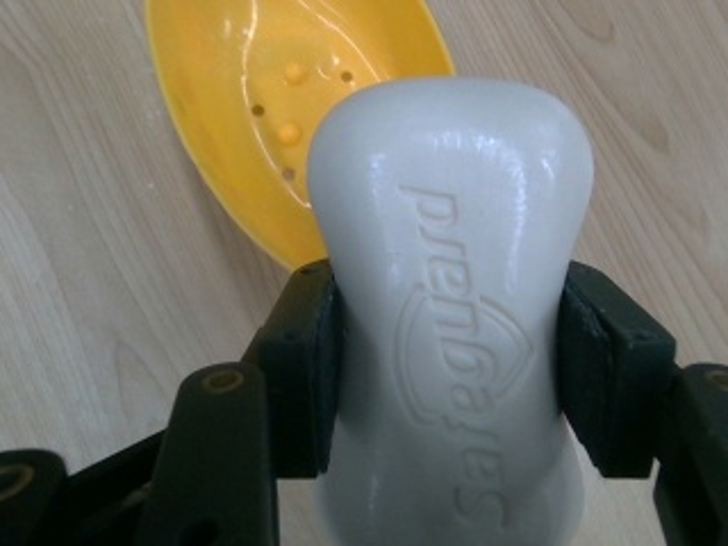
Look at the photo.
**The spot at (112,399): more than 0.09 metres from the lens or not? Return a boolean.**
true

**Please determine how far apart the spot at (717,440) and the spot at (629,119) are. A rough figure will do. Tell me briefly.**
Close to 0.17 metres.

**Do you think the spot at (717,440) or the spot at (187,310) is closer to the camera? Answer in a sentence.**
The spot at (717,440) is closer to the camera.

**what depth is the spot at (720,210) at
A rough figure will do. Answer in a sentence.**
It's roughly 0.19 metres from the lens.

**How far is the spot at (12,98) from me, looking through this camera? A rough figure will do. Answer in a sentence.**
I'd estimate 0.19 metres.

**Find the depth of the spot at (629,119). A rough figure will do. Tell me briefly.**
0.19 metres from the camera.

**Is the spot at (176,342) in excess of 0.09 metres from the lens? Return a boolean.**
true

